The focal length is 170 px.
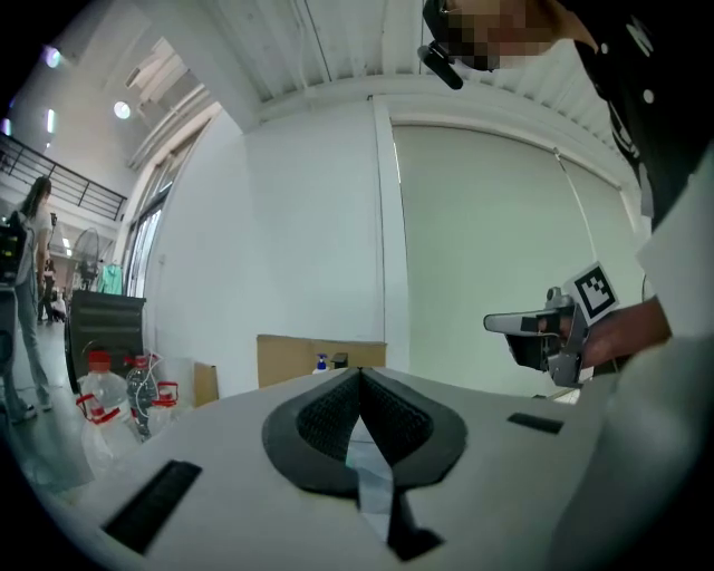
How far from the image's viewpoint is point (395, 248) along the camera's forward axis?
68.4cm

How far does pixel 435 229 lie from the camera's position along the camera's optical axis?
0.83 m

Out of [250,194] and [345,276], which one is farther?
[250,194]

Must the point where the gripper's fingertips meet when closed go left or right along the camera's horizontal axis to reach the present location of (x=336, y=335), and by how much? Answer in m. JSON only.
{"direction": "left", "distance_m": 0.095}

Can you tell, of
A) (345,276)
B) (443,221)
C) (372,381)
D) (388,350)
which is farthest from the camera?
(443,221)

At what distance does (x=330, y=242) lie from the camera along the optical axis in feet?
2.49

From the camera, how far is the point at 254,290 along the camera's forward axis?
80.0cm

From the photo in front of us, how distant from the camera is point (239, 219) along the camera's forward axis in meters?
0.88

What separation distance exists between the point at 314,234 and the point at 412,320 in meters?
0.64

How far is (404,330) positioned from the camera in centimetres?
63.5

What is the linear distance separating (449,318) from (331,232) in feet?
2.31

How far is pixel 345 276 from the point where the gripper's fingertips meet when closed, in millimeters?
626

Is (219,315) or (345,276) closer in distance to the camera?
(345,276)

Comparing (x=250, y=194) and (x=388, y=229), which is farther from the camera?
(x=250, y=194)

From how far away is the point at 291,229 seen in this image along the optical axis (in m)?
0.80

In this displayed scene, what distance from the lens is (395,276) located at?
670 mm

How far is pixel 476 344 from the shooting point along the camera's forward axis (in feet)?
2.35

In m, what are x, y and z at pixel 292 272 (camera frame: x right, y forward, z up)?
(-0.304, 0.772, 0.051)

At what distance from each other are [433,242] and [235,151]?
1681 millimetres

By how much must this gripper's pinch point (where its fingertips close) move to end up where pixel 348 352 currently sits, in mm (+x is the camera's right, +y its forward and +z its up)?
(-41, 548, -232)

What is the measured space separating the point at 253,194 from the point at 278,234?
0.39 meters

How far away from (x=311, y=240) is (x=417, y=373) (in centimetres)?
83.1

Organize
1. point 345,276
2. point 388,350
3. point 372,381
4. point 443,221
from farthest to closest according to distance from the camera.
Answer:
point 443,221 → point 345,276 → point 388,350 → point 372,381

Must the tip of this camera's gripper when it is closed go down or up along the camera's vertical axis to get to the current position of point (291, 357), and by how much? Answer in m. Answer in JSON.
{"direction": "down", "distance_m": 0.285}

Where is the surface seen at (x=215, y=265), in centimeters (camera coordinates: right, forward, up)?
(-88.7, 87.9, 11.0)

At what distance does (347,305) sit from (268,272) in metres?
0.44

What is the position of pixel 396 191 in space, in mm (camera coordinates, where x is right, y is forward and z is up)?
(186, 715, 430)
